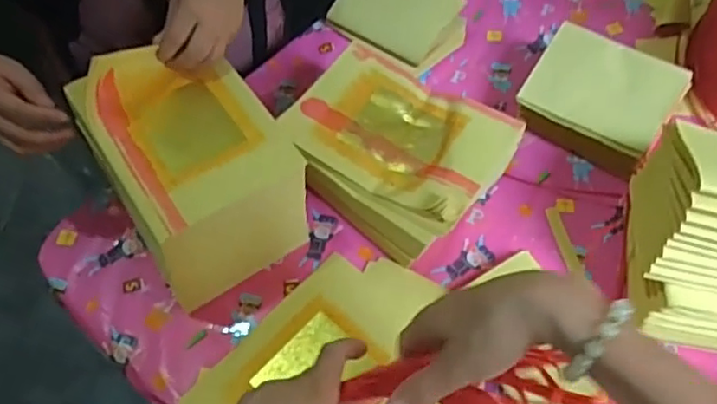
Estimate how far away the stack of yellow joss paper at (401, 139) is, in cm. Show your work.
Endpoints: (325, 72), (473, 203)
Physical span ~ 22.7 cm
Span in pixels = sqrt((473 - 325)**2 + (203 - 72)**2) = 198 px
Focal length ~ 640 px
Depth = focal length * physical span / span in pixels = 640 * 22.7 / 198 = 73.4 cm
